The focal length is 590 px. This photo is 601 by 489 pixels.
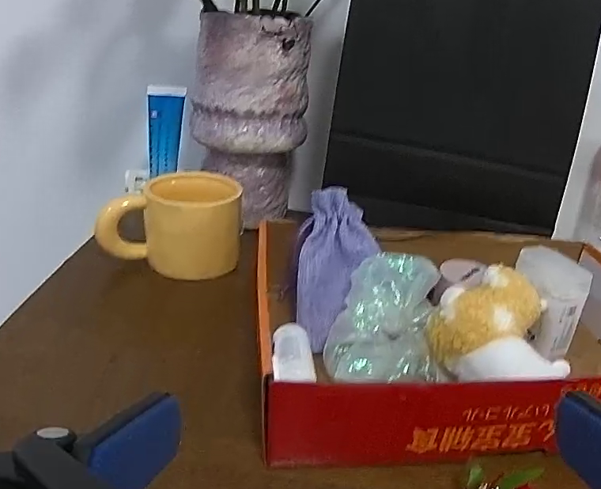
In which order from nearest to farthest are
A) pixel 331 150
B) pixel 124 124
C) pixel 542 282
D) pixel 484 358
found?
pixel 484 358, pixel 542 282, pixel 331 150, pixel 124 124

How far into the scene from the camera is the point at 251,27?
566 mm

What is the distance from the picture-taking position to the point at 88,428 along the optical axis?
358mm

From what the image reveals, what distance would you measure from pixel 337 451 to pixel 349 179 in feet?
1.108

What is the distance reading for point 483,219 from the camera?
60.3 centimetres

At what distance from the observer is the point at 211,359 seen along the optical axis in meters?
0.443

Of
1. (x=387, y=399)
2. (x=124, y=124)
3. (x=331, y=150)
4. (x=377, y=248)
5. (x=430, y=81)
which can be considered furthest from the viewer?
(x=124, y=124)

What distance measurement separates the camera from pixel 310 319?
46.0 centimetres

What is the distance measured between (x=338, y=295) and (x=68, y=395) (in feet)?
0.736

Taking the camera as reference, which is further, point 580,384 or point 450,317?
point 450,317

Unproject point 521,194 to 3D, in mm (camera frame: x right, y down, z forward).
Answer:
(229, -53, 584)

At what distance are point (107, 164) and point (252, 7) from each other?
339 millimetres

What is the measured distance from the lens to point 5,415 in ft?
1.166

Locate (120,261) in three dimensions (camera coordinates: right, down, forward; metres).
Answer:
(-0.181, 0.017, 0.576)

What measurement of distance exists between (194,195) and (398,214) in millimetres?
214

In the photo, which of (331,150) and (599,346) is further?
(331,150)

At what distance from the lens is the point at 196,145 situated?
27.26 inches

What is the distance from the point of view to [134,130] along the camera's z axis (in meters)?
0.764

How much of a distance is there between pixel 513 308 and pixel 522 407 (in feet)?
0.297

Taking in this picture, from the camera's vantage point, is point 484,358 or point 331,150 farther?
point 331,150

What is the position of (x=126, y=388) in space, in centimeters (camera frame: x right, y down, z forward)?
(-12.6, 10.1, 40.0)

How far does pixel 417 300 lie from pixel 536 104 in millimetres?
255

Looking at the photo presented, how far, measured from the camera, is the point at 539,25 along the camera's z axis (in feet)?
1.701
